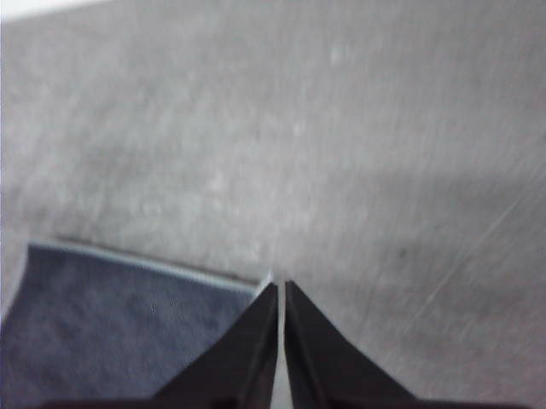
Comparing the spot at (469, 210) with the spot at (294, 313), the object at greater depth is the spot at (469, 210).
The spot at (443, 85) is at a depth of 12.1 inches.
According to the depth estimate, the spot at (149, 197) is 14.4 inches from the camera.
